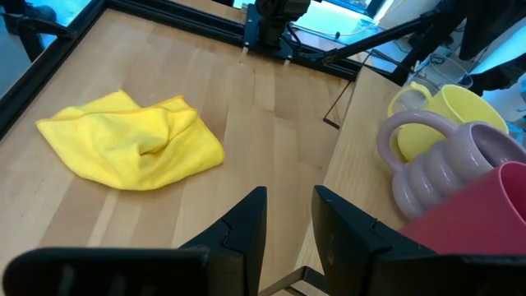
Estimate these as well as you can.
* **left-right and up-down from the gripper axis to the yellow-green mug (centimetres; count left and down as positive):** [-18.7, -0.3]
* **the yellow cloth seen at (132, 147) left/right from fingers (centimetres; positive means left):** 18.1
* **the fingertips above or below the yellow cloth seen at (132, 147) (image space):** below
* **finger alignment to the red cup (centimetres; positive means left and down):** [-13.0, 5.2]
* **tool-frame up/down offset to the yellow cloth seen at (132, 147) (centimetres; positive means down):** 5.7
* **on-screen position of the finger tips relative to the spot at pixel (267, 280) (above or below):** above
